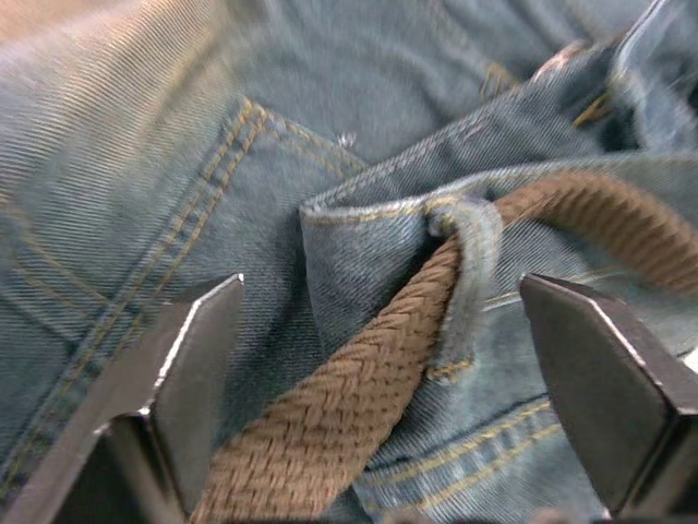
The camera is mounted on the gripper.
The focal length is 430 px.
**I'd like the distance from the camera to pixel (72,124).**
The depth is 118 millimeters.

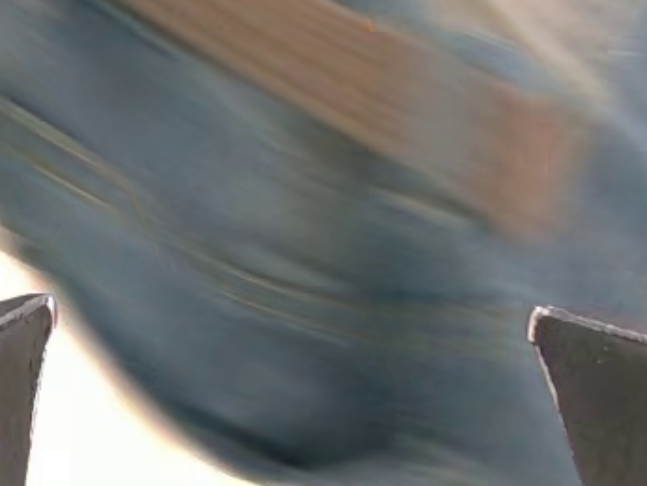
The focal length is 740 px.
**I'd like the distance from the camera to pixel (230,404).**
The depth is 150 millimeters.

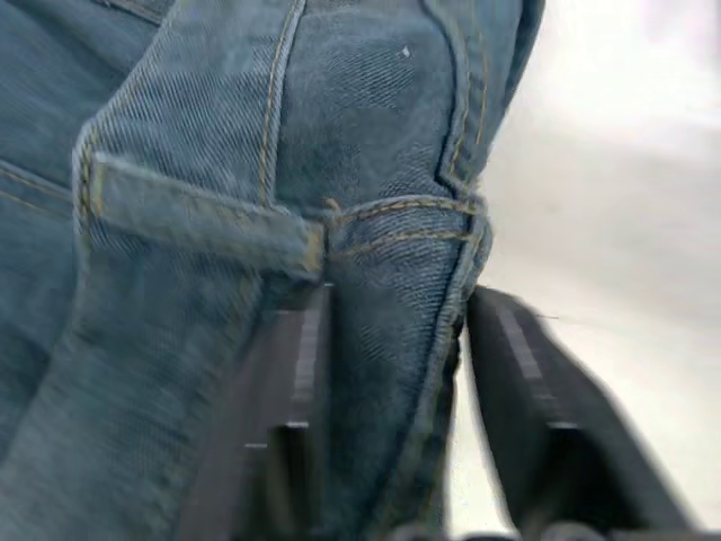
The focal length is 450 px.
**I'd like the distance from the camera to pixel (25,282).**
The depth is 106 millimeters.

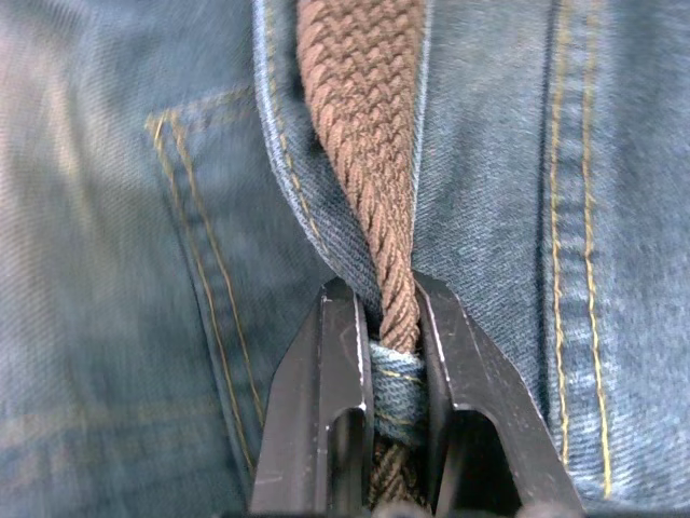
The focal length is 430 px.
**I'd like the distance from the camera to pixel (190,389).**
The depth is 101 millimeters.

